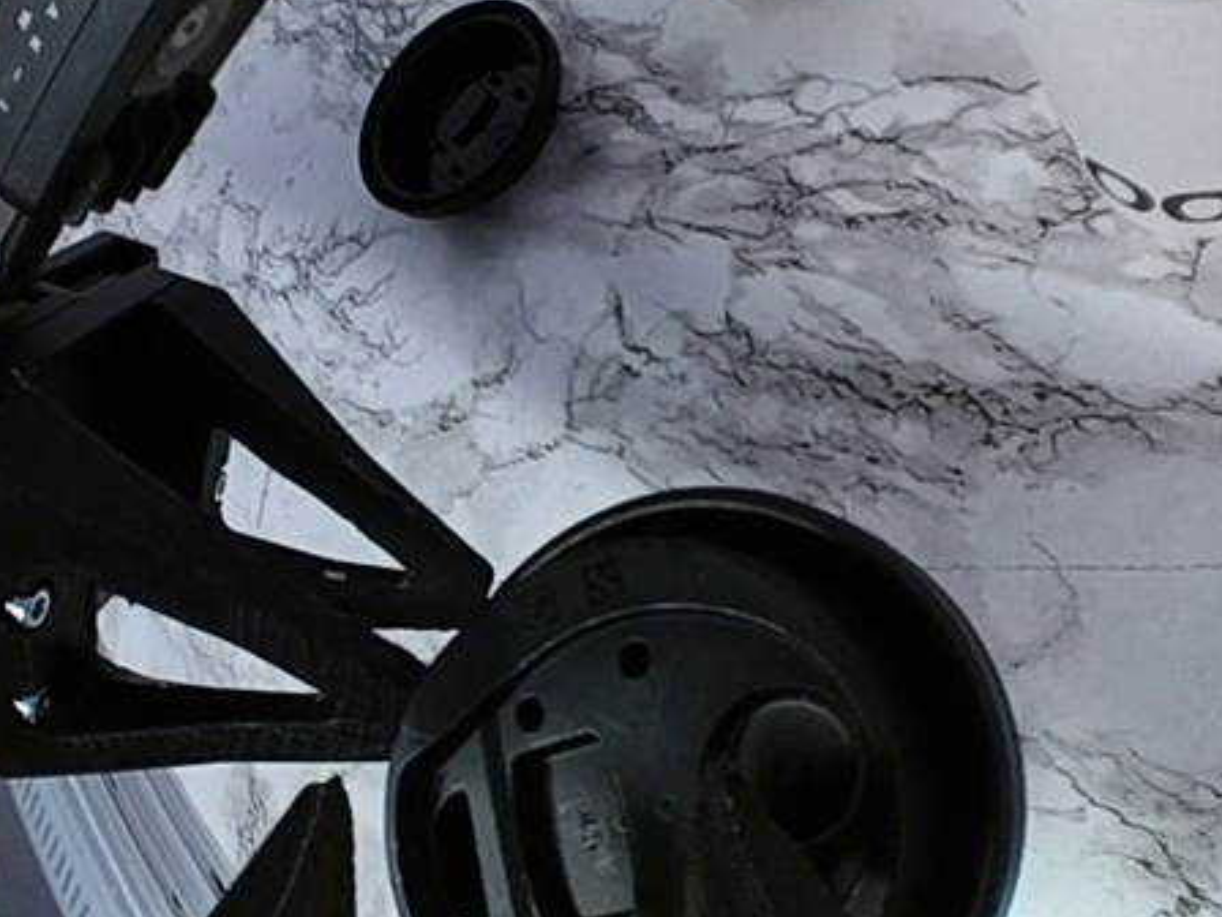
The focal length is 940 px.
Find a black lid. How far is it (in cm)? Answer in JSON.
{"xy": [465, 107], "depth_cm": 35.5}
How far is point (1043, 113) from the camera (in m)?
0.218
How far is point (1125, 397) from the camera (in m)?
0.184
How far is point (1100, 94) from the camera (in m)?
0.144
